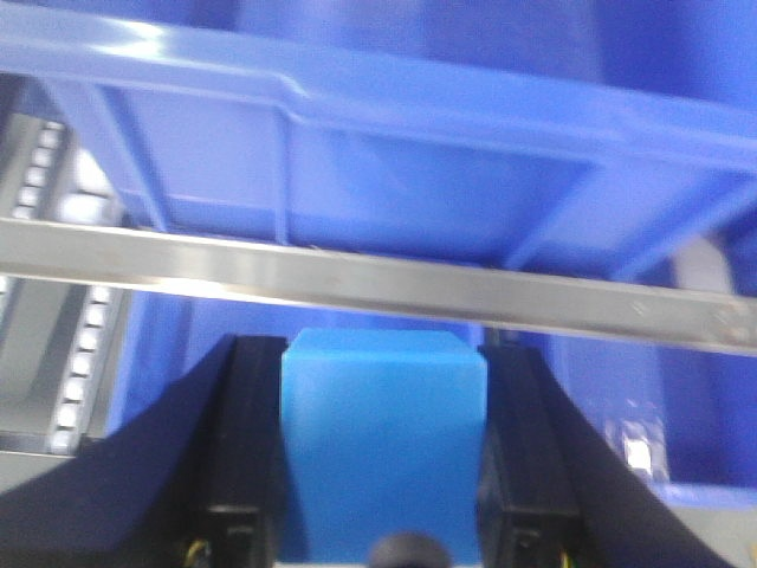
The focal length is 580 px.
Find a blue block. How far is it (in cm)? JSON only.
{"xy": [385, 407], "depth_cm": 9.7}
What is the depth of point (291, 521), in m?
0.10
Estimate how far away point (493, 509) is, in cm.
8.2
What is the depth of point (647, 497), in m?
0.07
